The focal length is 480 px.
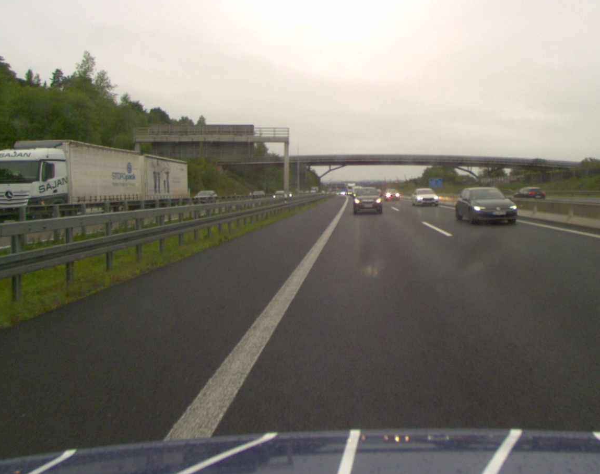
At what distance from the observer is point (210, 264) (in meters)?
11.5

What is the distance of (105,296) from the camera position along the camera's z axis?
885 centimetres

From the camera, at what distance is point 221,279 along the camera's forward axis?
9.48 metres

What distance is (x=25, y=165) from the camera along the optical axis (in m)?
24.3

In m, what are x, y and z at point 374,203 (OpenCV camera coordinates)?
(4.75, -2.12, 28.95)

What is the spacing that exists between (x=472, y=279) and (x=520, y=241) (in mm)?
5482

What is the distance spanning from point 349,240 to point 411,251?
3196 millimetres

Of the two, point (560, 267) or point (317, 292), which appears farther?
point (560, 267)

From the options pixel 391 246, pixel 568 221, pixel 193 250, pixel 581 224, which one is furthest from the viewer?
pixel 568 221

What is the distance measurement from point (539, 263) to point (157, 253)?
33.9 ft

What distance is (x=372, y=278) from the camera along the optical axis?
8.75m

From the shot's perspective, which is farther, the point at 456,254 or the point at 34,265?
the point at 456,254

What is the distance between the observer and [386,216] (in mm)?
26259

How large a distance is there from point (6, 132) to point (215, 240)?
2941 cm

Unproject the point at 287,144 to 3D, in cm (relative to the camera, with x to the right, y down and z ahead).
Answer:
(-94, -983, 5030)

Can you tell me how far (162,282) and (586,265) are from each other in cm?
830

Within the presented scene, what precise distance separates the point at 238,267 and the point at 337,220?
46.3 feet

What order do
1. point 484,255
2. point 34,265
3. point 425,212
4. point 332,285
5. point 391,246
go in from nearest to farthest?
point 34,265
point 332,285
point 484,255
point 391,246
point 425,212

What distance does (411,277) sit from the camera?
8709 mm

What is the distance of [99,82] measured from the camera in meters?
61.6

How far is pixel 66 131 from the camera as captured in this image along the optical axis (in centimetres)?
4400

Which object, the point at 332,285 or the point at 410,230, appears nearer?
the point at 332,285

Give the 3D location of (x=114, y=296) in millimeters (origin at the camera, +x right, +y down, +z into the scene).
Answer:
(-2986, 941, 8429)
